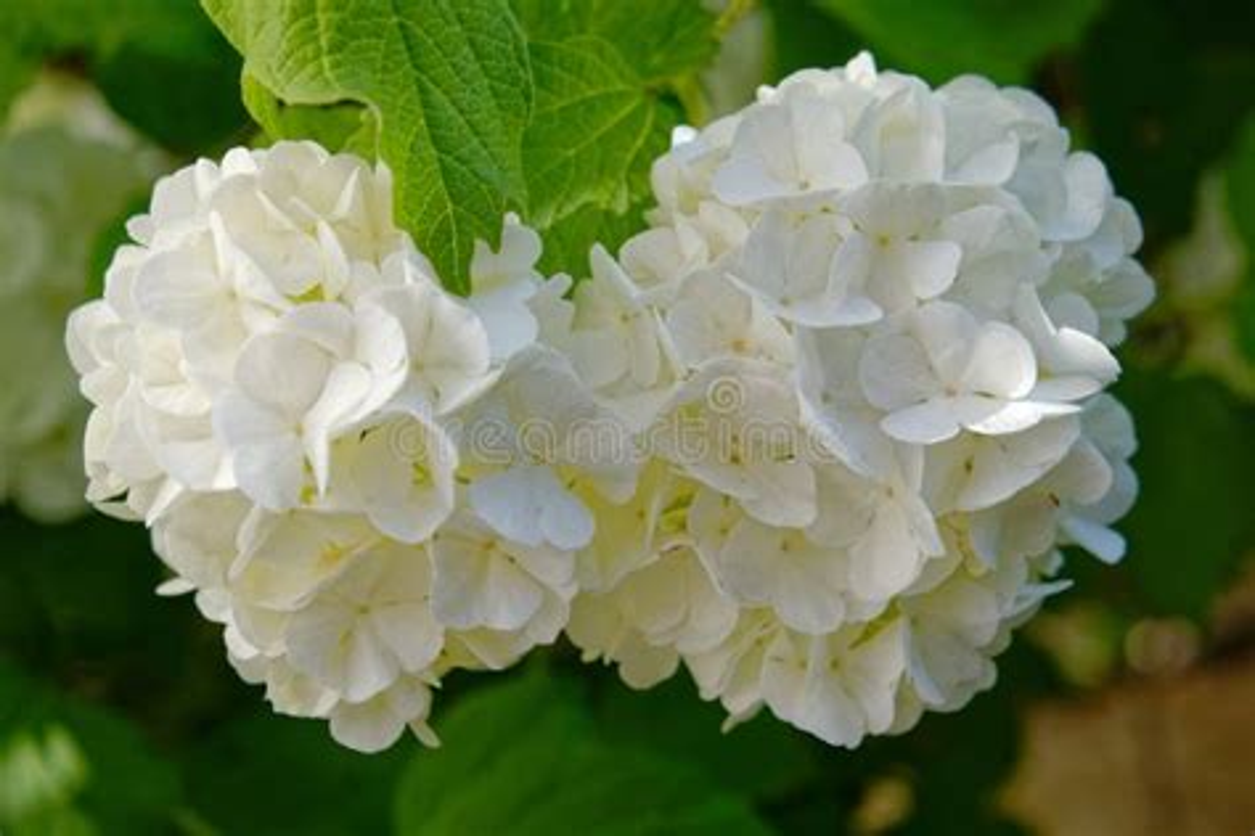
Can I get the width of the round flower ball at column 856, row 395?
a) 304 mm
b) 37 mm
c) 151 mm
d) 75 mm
d
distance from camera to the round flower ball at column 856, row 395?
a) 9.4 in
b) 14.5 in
b
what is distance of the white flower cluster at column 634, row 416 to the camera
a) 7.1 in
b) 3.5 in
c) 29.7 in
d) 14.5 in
d
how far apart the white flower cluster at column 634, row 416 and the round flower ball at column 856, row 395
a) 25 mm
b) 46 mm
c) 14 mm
a
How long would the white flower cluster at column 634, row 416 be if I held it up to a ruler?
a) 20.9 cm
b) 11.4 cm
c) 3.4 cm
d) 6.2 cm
b
